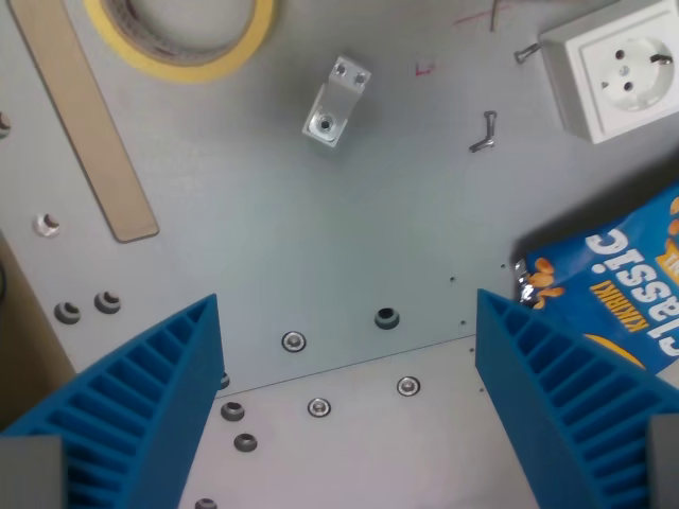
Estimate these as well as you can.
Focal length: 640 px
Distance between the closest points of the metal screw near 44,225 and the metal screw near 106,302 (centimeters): 5 cm
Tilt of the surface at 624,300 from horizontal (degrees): 3 degrees
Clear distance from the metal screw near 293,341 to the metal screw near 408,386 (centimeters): 8 cm
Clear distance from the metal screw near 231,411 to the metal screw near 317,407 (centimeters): 5 cm
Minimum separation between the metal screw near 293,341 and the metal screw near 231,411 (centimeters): 6 cm
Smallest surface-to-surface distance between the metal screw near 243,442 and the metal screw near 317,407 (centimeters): 5 cm
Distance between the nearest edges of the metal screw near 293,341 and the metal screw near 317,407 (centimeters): 4 cm
